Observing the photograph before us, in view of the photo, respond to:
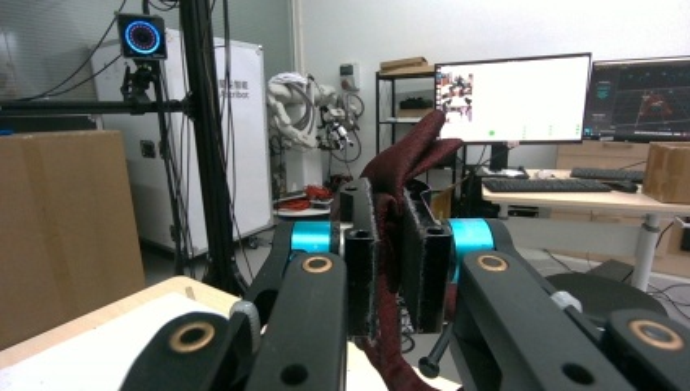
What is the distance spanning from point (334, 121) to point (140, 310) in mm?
2701

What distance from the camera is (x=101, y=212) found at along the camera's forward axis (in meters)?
1.73

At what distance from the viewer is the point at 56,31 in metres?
2.18

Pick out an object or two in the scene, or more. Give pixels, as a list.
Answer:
- cloth (407, 163)

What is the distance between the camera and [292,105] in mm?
3009

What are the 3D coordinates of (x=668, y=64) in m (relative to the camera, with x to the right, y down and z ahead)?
(1.191, -0.481, 1.300)

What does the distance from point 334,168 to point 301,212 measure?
0.89 metres

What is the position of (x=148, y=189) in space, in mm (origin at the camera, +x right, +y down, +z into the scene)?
(-1232, -30, 2206)

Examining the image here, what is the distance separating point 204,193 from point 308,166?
180.7 cm

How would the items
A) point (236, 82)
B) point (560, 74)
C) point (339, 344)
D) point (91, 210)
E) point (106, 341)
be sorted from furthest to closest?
point (236, 82), point (91, 210), point (560, 74), point (106, 341), point (339, 344)

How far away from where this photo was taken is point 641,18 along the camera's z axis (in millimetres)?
2311

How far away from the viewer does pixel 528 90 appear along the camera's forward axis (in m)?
1.46

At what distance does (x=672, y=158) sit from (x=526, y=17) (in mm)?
1963

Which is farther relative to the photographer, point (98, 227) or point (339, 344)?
point (98, 227)

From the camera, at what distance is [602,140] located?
1.46m

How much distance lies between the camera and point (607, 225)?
155.9 cm

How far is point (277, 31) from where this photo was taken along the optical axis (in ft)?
11.13

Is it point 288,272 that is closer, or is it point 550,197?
point 288,272
